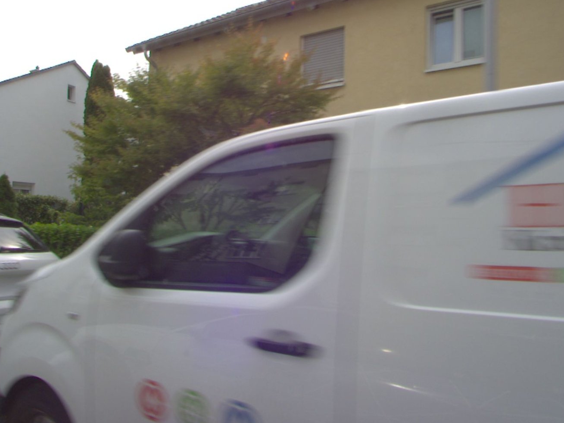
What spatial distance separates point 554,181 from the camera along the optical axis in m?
1.33

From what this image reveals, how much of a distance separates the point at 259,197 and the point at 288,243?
5.24 ft

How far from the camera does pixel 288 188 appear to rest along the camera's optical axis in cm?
156

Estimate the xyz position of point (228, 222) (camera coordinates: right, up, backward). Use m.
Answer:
(-0.22, -0.04, -1.69)

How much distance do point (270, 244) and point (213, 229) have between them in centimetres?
159

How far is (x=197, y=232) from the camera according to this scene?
1.88m

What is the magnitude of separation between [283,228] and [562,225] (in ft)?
6.97

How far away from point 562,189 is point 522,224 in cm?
14

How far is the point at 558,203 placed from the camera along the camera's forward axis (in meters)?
1.32

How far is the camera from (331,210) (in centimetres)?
144

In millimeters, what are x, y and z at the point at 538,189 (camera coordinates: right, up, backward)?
(776, 66, -1356)

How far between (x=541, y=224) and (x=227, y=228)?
1.10 m

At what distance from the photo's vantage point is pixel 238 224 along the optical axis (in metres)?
1.65

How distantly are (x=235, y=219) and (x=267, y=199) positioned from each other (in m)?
0.17

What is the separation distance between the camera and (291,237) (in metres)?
3.27

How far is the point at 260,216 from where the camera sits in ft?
5.28

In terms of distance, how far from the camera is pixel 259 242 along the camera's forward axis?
333cm

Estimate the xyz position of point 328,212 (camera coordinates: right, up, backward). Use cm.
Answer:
(15, 0, -142)
